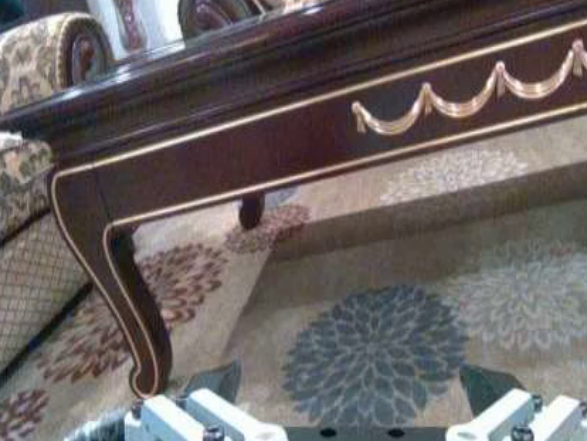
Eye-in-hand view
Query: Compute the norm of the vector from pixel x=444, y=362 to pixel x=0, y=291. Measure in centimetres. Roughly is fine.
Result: Around 112 centimetres
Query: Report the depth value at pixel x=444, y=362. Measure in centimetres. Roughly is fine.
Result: Around 82 centimetres
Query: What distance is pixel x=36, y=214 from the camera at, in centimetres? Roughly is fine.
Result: Around 134 centimetres
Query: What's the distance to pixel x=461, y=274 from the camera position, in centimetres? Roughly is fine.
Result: Around 102 centimetres
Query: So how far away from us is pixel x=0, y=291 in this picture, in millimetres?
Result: Around 1244 millimetres
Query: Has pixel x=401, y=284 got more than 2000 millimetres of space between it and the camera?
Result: No
